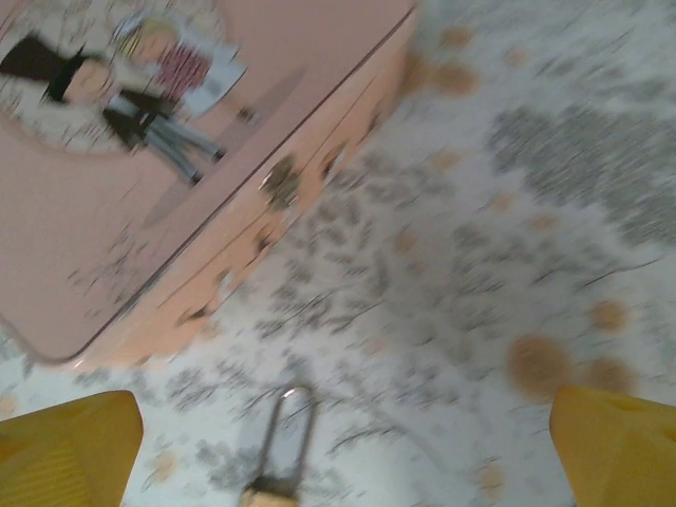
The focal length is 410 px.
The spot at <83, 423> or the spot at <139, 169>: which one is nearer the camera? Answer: the spot at <83, 423>
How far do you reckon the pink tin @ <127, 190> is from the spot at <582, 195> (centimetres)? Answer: 26.7 cm
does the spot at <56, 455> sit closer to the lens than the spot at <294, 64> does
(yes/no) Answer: yes
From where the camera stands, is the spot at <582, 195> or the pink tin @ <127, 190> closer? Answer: the pink tin @ <127, 190>
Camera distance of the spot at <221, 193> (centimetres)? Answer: 17.6 cm
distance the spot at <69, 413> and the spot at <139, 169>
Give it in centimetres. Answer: 12.5 cm
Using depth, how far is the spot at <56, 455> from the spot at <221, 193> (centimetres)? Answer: 12.3 cm
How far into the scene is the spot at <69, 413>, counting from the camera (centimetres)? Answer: 8.0 cm
